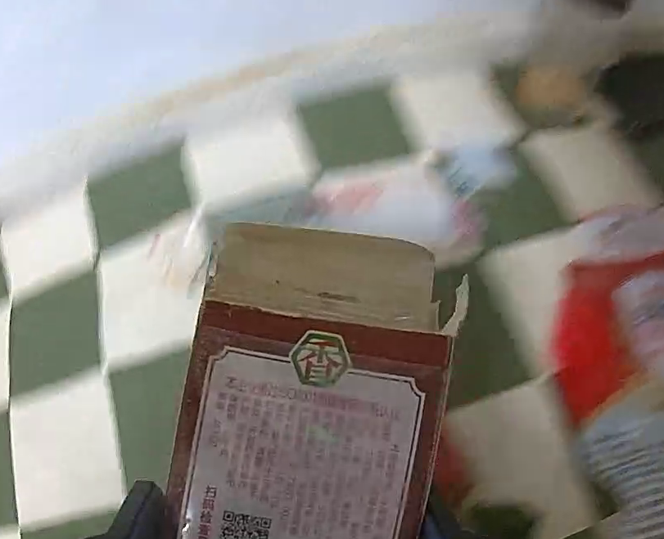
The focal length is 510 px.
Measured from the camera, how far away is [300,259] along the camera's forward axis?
123mm

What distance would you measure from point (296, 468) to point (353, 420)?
16 millimetres

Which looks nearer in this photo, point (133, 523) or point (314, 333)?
point (133, 523)

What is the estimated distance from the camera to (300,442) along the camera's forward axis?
0.339 feet

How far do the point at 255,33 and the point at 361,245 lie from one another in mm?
306

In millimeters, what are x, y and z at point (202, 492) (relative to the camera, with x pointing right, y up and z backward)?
(-28, -49, -99)

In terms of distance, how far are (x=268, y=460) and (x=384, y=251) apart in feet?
0.19

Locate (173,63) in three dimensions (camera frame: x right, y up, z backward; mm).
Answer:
(-119, 168, -359)

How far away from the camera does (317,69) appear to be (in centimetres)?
39.6

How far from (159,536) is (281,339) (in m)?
0.05

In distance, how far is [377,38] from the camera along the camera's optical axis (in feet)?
1.30

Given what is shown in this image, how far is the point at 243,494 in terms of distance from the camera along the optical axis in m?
0.10

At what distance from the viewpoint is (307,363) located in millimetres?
109

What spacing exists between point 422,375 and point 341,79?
336mm

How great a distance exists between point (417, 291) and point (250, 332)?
0.04 meters

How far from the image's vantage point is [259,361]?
0.11 meters

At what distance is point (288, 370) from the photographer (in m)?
0.11

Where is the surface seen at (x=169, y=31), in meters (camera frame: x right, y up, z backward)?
(-0.116, 0.185, -0.334)

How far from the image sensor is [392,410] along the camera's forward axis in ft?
0.35
